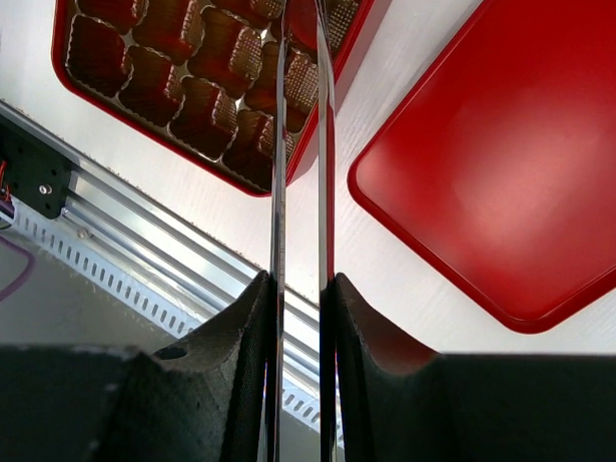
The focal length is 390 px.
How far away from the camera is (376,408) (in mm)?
54

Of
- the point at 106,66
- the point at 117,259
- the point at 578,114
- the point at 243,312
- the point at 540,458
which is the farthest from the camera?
the point at 117,259

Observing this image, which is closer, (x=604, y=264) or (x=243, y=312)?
(x=243, y=312)

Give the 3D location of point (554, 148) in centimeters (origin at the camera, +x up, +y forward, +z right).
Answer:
(5.1, 24.2, 15.4)

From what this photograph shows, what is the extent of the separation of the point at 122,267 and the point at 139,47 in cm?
22.5

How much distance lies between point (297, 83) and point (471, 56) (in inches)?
4.27

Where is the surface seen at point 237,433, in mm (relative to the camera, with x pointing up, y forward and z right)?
(-39, 75, -13)

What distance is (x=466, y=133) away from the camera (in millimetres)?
254

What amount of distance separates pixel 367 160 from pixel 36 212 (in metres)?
0.347

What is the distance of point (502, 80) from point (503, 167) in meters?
0.054

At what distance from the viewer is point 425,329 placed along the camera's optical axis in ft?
1.039

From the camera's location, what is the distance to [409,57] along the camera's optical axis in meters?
0.250

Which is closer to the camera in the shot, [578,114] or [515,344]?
[578,114]

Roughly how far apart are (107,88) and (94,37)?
34 millimetres

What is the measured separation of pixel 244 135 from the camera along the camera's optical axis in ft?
0.893

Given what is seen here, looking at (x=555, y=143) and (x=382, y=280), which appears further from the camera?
(x=382, y=280)

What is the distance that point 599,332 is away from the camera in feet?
0.900

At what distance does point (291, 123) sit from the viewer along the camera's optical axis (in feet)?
0.859

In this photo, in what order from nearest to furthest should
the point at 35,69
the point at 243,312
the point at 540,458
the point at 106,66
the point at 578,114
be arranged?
1. the point at 540,458
2. the point at 243,312
3. the point at 578,114
4. the point at 106,66
5. the point at 35,69

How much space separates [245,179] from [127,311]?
0.249 m

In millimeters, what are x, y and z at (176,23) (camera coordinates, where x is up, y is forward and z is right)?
(145, 274, -92)

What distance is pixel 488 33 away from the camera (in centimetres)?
23.0

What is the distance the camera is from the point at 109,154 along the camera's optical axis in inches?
13.78
